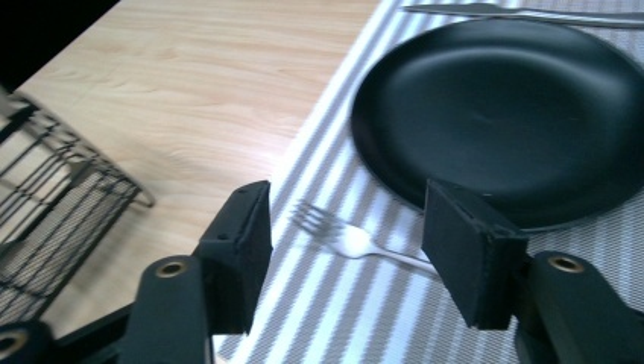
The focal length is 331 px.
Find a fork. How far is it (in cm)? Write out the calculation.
Pixel: (352, 241)
Opposite edges: (353, 257), (366, 230)
Apparent size = √((366 - 353)² + (257 - 230)²) = 30 px
Actual size ≈ 2.3 cm
Distance from the camera = focal length · actual size / apparent size = 331 · 2.3 / 30 = 25.4 cm
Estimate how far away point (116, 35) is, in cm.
51.6
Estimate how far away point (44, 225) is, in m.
0.318
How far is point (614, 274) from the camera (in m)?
0.194
